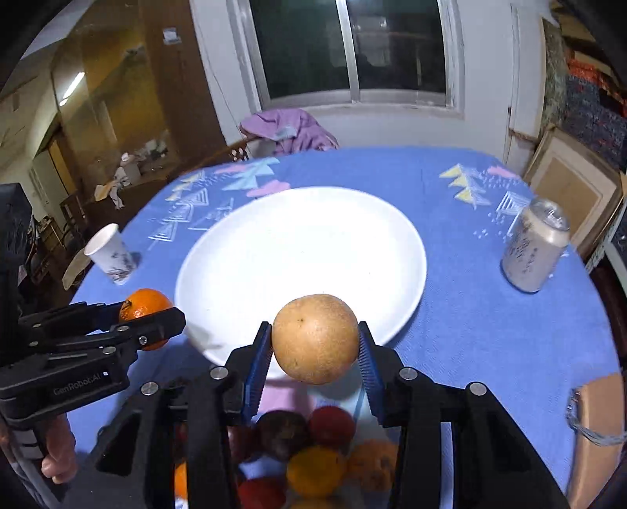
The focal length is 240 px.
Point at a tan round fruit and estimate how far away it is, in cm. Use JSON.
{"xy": [316, 339], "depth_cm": 9.9}
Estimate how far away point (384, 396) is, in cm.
6.7
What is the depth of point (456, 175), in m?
0.36
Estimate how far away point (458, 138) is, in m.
0.99
